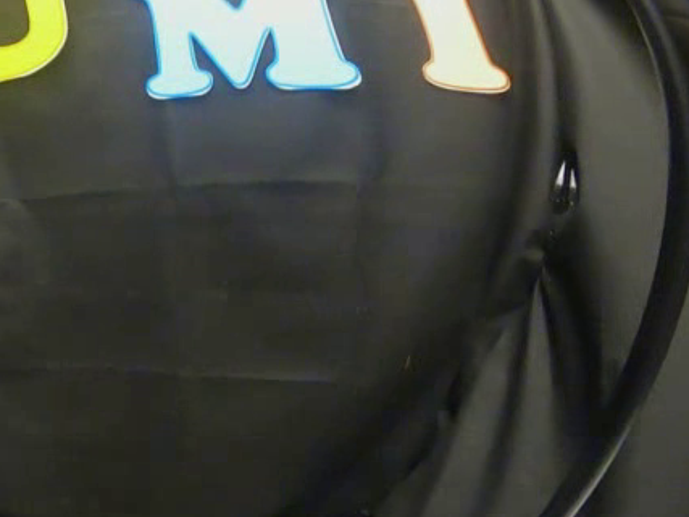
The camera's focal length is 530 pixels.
Q: Which of these is closer to the viewer: pixel (78, 13) or pixel (375, 508)?
A: pixel (78, 13)
Q: I want to know how far pixel (392, 118) is from the camera. Use cm. Roughly is fine.
A: 84
Q: How far away from the viewer does pixel (428, 92) sit? Use cm. Roughly is fine.
A: 85
Q: I need to know: is pixel (492, 275) over 200 centimeters from the camera?
A: nope
